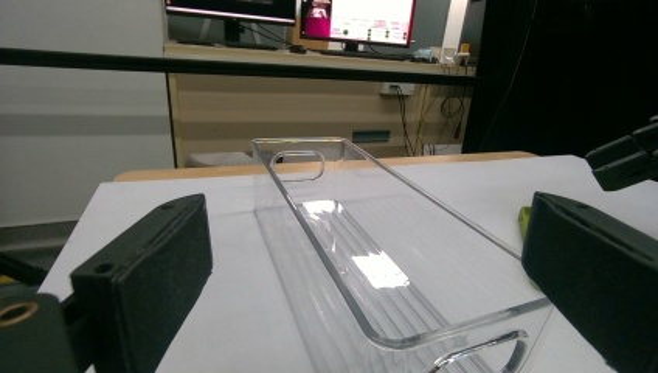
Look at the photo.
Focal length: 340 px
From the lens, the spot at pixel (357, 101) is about 1.642 meters away.
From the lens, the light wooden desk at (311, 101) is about 1.557 meters away.
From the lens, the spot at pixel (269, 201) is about 0.260 meters away.
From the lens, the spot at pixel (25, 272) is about 1.067 meters away.
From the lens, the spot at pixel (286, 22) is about 1.729 meters away.
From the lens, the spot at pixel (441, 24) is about 3.016 meters away.
